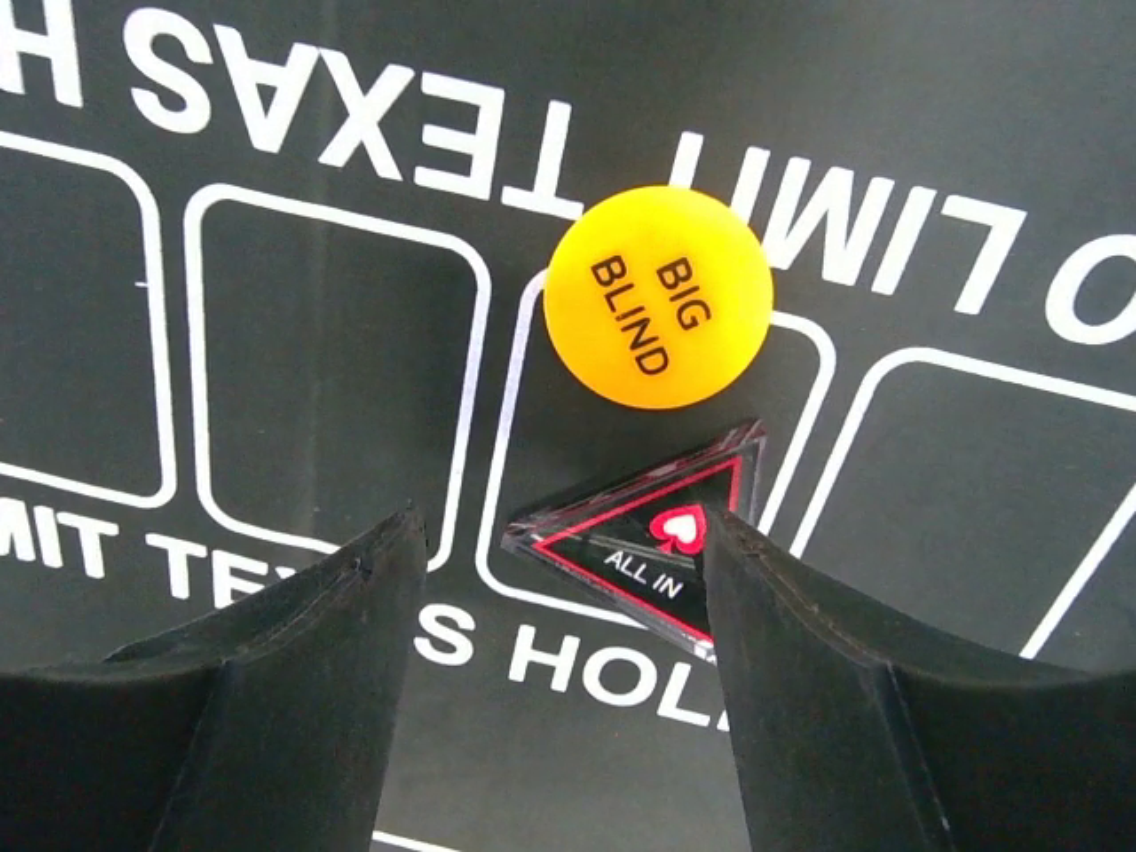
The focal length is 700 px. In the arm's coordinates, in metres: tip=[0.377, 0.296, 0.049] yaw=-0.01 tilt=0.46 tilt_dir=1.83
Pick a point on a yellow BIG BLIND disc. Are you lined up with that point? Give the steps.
Yellow BIG BLIND disc: pixel (659, 297)
Going straight down, the gripper lands at: (577, 467)
Error right in the picture ≈ 0.018 m
Error up in the picture ≈ 0.044 m
Picture right, in the arm's axes = (cos(yaw), sin(yaw)) = (cos(-0.01), sin(-0.01)) = (1.000, -0.010)
Picture up, in the arm's axes = (-sin(yaw), cos(yaw)) = (0.010, 1.000)
Move = error right * picture right + error up * picture up = 0.018 * (1.000, -0.010) + 0.044 * (0.010, 1.000) = (0.018, 0.044) m
New position = tip + move = (0.377, 0.296) + (0.018, 0.044) = (0.395, 0.340) m
Distance to move = sqrt(0.018^2 + 0.044^2) = 0.048 m
Lined up (within 0.02 m)? 0.048 >= 0.02, so no
